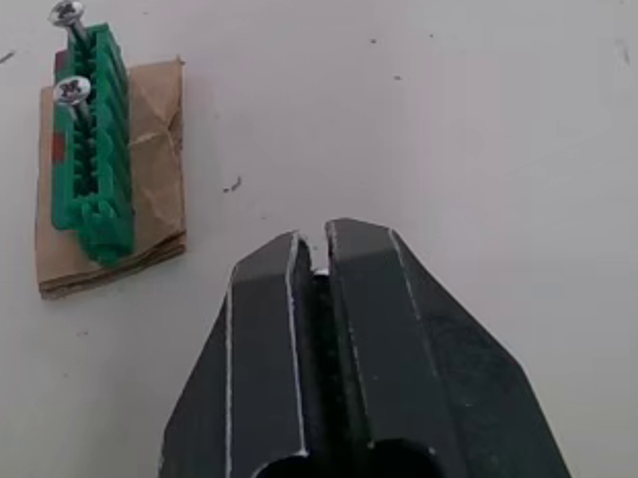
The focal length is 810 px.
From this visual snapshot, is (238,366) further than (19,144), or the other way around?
(19,144)

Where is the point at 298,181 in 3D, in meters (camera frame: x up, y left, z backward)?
(0.009, 0.004, -0.131)

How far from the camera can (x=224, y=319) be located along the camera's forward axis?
0.083m

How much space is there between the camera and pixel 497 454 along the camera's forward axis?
63mm

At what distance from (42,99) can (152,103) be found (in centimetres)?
2.1

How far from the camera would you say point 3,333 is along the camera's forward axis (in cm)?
11.7

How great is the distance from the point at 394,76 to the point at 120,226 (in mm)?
56

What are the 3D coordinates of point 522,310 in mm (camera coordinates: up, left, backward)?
(-10, -29, -117)

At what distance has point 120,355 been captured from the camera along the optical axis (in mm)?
115

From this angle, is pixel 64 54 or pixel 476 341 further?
pixel 64 54

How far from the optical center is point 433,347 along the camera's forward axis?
70 mm

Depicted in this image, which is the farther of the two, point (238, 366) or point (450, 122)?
point (450, 122)

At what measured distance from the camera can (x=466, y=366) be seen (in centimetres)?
7.0

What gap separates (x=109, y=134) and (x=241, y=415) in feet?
0.237

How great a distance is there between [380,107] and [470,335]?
74 mm

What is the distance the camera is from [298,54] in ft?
0.482

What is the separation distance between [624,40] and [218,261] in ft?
0.284

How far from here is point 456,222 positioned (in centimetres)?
12.7

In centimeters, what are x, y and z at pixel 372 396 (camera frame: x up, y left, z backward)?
(-1.3, -0.4, -6.7)

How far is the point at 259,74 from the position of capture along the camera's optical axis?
0.143 m
